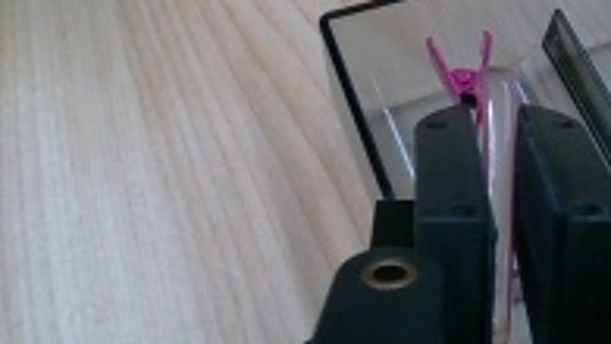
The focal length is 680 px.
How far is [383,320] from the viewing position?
0.212 feet

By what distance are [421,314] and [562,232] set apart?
0.80 inches

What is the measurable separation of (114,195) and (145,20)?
55 mm

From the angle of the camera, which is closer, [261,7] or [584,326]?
[584,326]

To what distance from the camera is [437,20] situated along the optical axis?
154mm

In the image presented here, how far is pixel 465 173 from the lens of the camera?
84mm

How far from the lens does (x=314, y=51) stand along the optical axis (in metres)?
0.196

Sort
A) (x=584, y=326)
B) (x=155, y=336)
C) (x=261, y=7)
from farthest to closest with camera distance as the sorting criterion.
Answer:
(x=261, y=7) > (x=155, y=336) > (x=584, y=326)

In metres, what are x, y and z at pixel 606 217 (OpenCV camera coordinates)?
(0.033, 0.005, 0.071)

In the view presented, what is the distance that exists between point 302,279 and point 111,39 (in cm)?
9.1

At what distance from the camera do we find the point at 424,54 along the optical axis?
16.6 cm

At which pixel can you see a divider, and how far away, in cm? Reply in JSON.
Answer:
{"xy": [600, 111], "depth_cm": 16.1}

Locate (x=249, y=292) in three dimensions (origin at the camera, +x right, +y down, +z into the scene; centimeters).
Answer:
(-1.2, 2.8, 16.9)

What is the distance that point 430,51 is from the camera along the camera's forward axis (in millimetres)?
164

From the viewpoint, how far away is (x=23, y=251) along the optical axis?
18.0cm

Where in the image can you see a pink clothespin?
[468, 73]

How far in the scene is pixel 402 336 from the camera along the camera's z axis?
63mm

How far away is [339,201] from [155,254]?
0.151 feet

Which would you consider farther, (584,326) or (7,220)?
(7,220)
